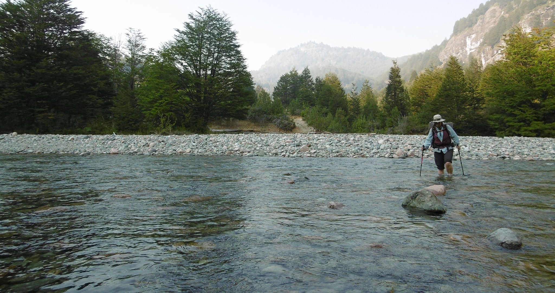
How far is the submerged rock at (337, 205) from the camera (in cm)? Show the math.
Edge pixels: (327, 203), (343, 206)
Physical size ≈ 24.5 cm
Size in pixels = √((343 - 327)² + (206 - 203)²) = 16 px
Focal length ≈ 290 px
Depth = focal length × physical size / size in pixels = 290 × 24.5 / 16 = 444.1 cm
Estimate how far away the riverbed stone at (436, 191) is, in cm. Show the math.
Edge pixels: (423, 189), (446, 189)
Physical size ≈ 38.9 cm
Size in pixels = 446 - 423 = 23 px
Depth = focal length × physical size / size in pixels = 290 × 38.9 / 23 = 490.5 cm
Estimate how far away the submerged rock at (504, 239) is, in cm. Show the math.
Edge pixels: (488, 235), (520, 247)
Physical size ≈ 32.5 cm
Size in pixels = √((520 - 488)² + (247 - 235)²) = 34 px
Depth = focal length × physical size / size in pixels = 290 × 32.5 / 34 = 277.2 cm
